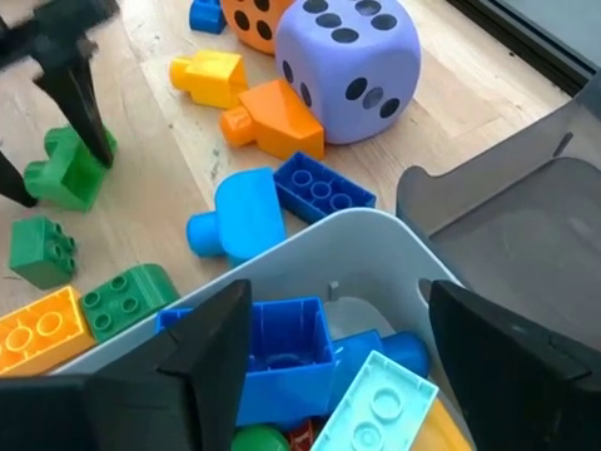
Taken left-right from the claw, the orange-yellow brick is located 16.2 centimetres to the left.
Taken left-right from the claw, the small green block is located 16.4 centimetres to the left.
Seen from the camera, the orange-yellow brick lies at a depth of 21.4 centimetres.
